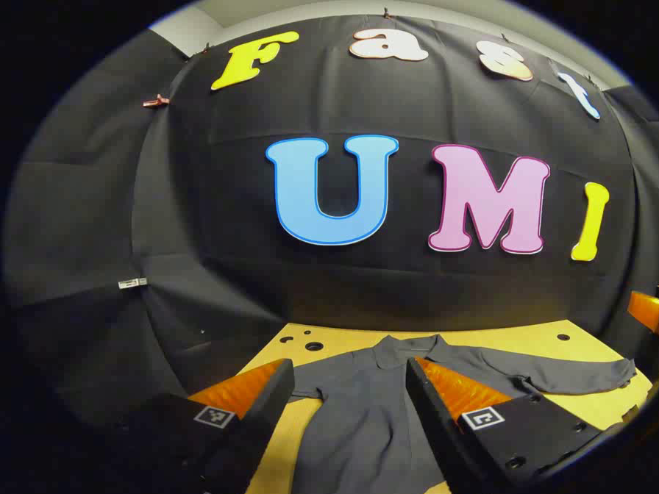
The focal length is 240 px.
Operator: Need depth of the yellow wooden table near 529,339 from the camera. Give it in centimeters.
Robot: 47.9 cm
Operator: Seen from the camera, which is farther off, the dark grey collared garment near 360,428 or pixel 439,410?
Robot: The dark grey collared garment near 360,428
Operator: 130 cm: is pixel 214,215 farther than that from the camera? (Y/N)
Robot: N
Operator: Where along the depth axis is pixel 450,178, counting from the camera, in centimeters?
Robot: 48.9 cm
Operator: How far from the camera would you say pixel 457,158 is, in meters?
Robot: 0.472 m
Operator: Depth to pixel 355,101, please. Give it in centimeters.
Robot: 49.5 cm
